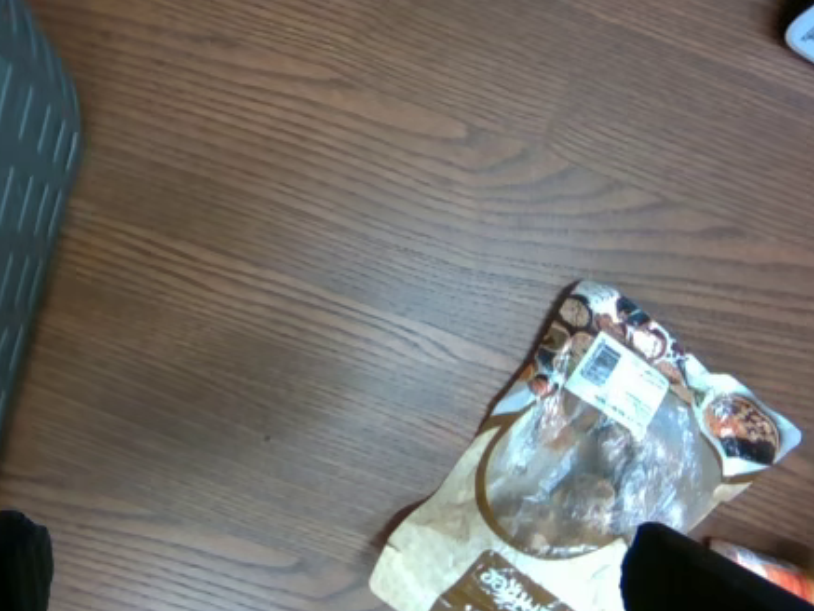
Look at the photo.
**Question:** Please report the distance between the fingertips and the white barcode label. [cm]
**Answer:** 30.0 cm

